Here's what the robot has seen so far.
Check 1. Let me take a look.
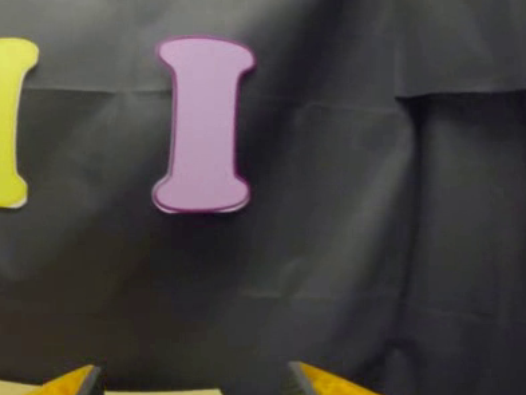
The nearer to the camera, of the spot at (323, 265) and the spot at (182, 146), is the spot at (182, 146).
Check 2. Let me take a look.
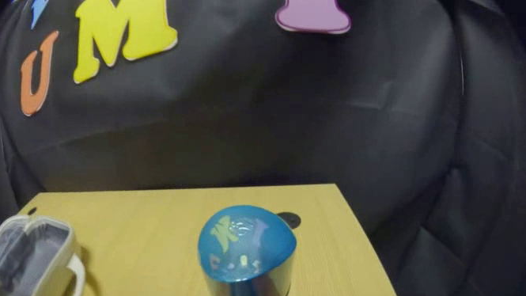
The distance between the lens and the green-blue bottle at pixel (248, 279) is 2.6 in.
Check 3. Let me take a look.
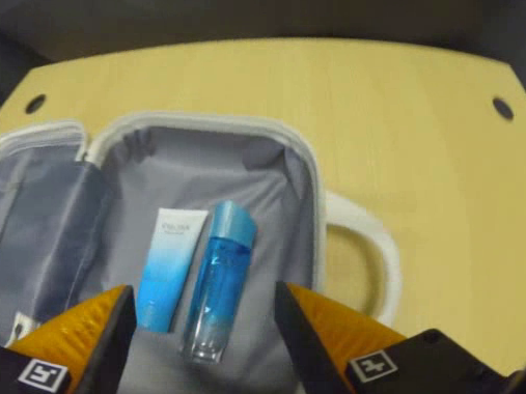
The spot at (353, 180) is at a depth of 14.2 in.
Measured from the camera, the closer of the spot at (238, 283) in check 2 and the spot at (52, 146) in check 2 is the spot at (238, 283) in check 2.
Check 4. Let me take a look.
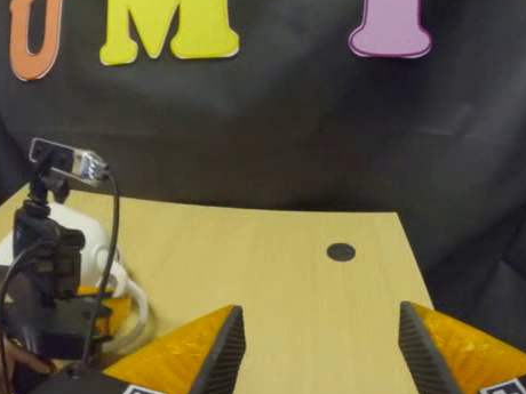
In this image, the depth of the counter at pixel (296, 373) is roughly 19.0 in.
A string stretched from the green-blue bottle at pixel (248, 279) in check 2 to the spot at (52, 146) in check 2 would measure 33.2 in.
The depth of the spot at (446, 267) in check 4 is 35.3 in.
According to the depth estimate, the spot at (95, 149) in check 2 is 24.9 in from the camera.
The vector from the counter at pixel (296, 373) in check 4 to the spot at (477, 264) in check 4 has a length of 26.2 in.
